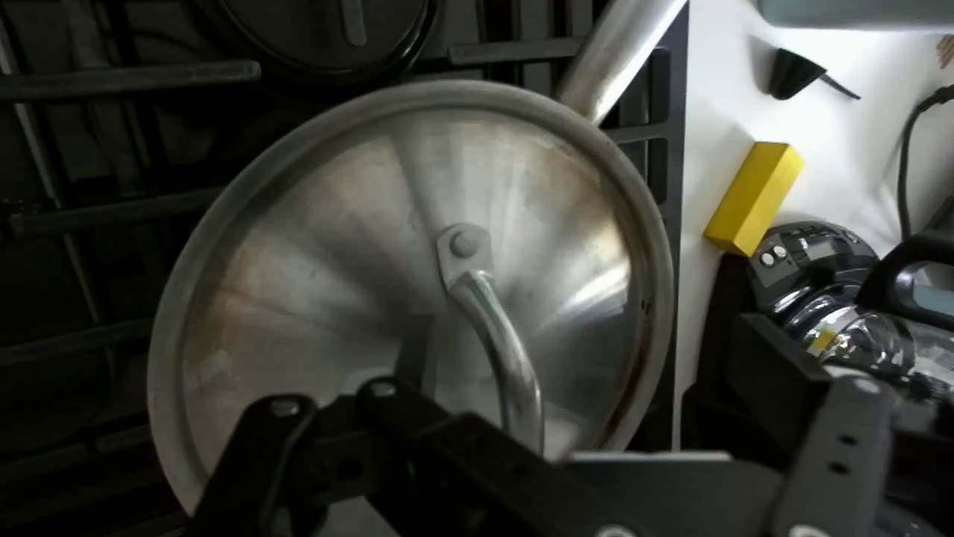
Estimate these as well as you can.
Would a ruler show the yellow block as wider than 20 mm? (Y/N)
Y.
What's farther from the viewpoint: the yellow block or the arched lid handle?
The yellow block.
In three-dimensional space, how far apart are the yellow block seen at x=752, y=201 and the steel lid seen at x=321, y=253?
About 336 mm.
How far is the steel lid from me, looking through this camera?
About 168 mm.
